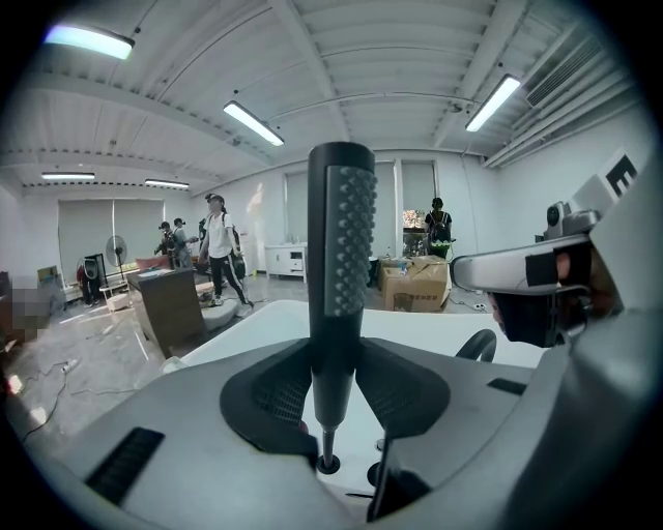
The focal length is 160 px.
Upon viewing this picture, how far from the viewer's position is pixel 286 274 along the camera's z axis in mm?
5173

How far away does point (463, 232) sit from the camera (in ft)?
13.483

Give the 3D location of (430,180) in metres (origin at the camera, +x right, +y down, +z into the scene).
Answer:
(3.038, -2.714, 4.351)

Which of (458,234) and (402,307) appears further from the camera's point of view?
(458,234)

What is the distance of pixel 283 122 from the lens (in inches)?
120.17

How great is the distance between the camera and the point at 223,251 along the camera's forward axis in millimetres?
2467

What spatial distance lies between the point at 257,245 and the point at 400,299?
576.0cm

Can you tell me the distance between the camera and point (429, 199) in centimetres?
445.4

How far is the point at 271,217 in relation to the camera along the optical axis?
5820 mm

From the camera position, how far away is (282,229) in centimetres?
579.5

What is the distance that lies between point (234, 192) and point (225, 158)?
190.2 cm

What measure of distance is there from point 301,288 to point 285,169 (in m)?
4.568

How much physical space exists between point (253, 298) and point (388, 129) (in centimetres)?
592.9

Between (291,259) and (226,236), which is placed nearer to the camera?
(226,236)

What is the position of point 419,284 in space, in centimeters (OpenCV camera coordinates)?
(131.2, 33.3, 235.0)

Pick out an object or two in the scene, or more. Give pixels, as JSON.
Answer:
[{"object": "small fitting", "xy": [328, 463]}]

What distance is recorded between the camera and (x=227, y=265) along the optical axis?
254.2 cm
